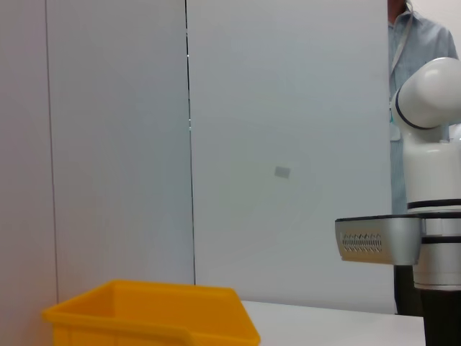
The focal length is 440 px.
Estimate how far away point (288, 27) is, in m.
0.862
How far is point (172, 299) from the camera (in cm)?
58.0
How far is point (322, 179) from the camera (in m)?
0.856
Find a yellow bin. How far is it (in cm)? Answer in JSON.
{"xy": [151, 313], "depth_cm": 59.3}
